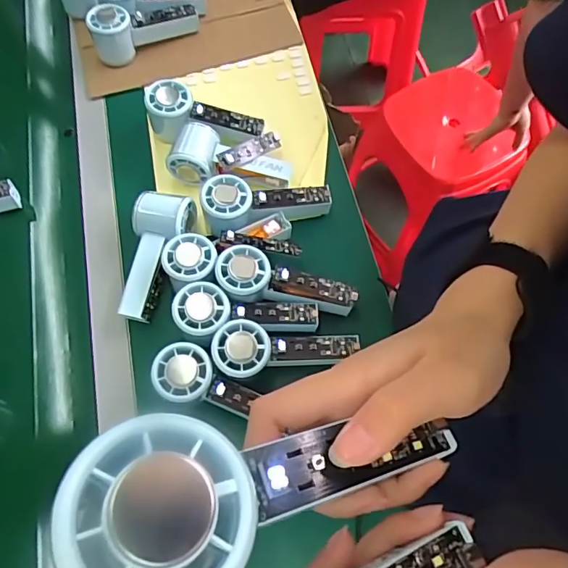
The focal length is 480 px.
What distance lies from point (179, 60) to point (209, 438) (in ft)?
2.29

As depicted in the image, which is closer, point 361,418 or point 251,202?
point 361,418

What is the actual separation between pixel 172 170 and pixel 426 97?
672mm

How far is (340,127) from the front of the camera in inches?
39.78

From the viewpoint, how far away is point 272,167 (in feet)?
1.95

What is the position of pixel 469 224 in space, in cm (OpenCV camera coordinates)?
(17.2, -5.5, 44.6)

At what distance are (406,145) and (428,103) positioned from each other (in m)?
0.12

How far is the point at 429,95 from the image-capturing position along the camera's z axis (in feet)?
3.37

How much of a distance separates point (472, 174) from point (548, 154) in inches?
27.46

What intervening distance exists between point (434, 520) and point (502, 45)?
1.13 metres

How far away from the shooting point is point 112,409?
0.51m

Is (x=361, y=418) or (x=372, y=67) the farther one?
(x=372, y=67)

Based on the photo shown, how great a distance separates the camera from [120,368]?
0.53 meters

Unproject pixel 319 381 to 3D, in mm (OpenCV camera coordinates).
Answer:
(15, 42, 209)

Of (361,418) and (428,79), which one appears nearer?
(361,418)

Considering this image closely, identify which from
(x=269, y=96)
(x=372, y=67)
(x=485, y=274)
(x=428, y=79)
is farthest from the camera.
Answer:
(x=372, y=67)

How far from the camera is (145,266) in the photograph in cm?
53.7

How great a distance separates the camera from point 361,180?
137.1 centimetres

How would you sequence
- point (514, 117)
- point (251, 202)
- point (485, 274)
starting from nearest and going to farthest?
point (485, 274), point (251, 202), point (514, 117)

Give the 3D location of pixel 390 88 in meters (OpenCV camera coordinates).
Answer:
(0.287, -0.524, 1.290)

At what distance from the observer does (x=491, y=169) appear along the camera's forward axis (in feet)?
3.23

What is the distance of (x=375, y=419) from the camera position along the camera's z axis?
177 mm

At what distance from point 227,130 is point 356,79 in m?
1.05
